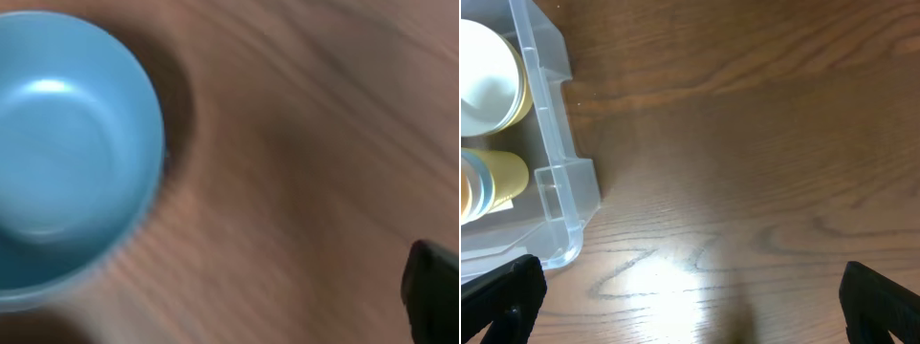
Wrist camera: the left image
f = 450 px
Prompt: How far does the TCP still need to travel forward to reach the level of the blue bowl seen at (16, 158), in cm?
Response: 19.4 cm

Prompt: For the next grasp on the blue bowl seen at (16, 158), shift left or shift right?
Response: Left

